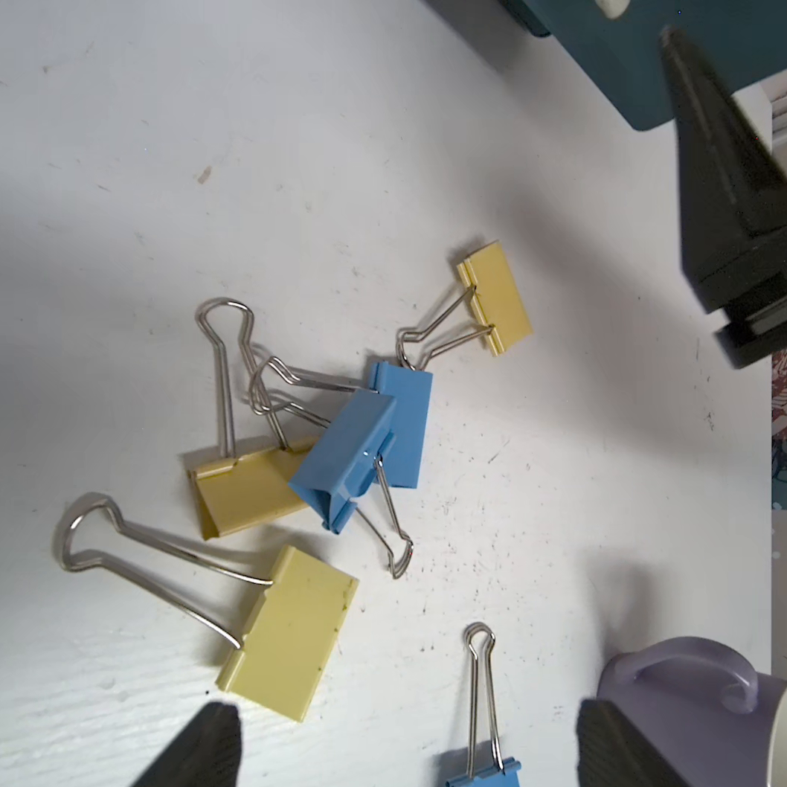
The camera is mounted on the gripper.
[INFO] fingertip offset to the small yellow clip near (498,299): Right by 4.8 centimeters, up by 2.8 centimeters, forward by 20.9 centimeters.
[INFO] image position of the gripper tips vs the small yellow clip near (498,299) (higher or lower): Lower.
